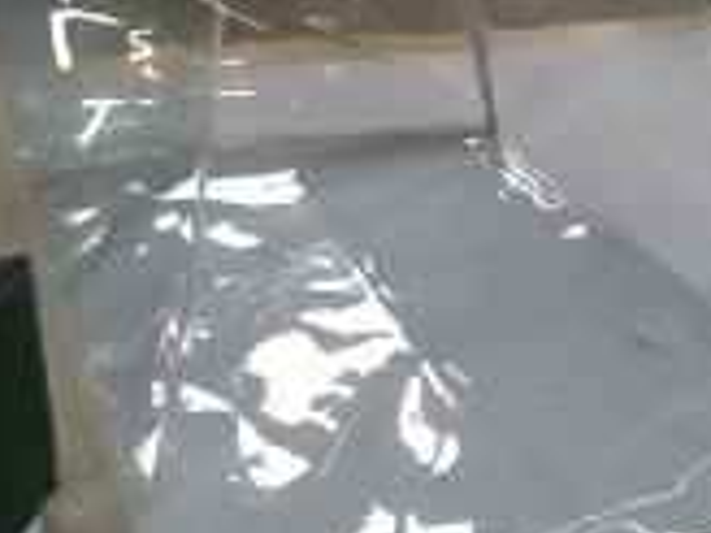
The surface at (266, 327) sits 27.1 cm from the camera.
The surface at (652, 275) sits 30.4 cm from the camera.
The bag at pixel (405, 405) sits 24.3 cm from the camera.
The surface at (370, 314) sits 27.8 cm from the camera.
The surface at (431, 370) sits 25.5 cm from the camera.
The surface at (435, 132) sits 39.8 cm from the camera.
